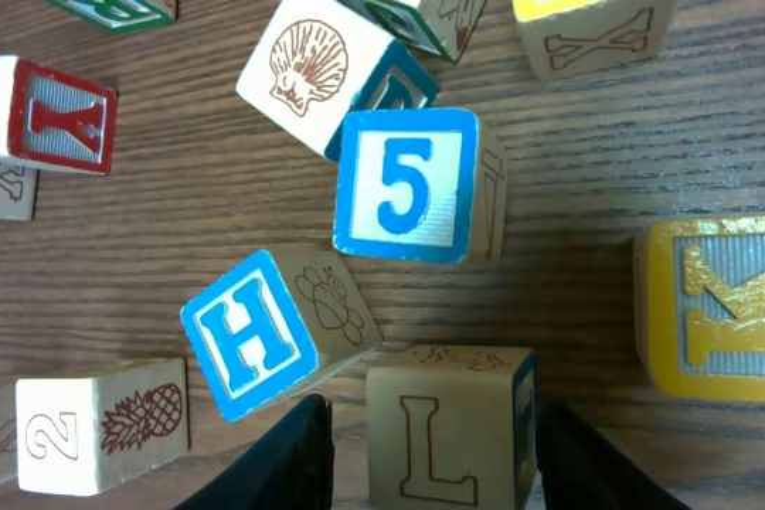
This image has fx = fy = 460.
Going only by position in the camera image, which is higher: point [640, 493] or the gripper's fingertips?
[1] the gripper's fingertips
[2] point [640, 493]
1
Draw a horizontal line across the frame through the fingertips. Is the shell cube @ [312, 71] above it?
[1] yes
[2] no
1
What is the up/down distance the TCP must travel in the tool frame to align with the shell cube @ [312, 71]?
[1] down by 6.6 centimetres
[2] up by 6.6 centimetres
2
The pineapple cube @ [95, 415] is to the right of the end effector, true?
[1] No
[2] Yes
1
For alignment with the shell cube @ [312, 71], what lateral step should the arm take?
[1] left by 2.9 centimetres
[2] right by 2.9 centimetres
1
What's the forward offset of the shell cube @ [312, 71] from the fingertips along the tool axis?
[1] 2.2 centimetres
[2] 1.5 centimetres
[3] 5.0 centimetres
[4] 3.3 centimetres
4
